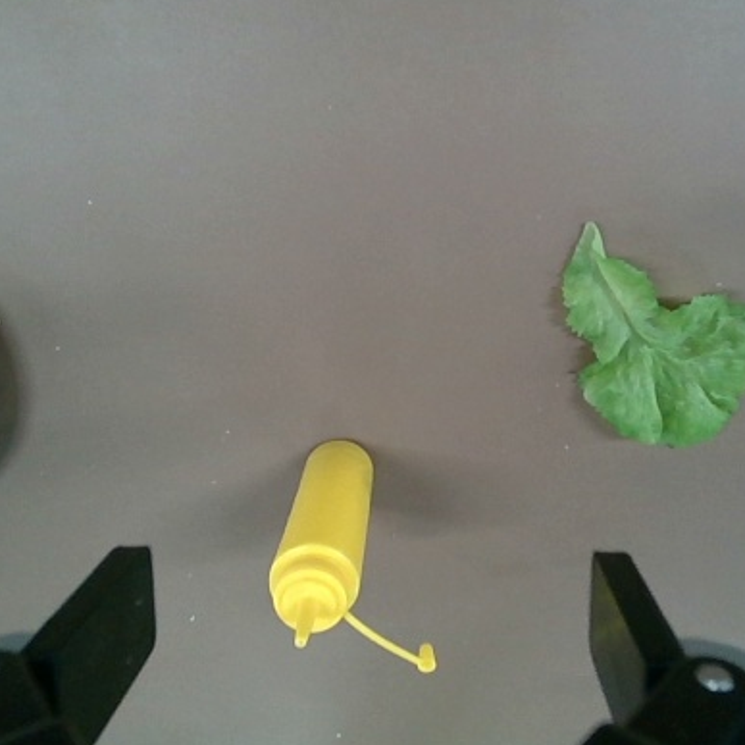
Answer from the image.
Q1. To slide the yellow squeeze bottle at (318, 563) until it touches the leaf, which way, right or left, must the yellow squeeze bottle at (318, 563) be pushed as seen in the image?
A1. right

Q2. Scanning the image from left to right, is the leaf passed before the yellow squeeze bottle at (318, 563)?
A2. no

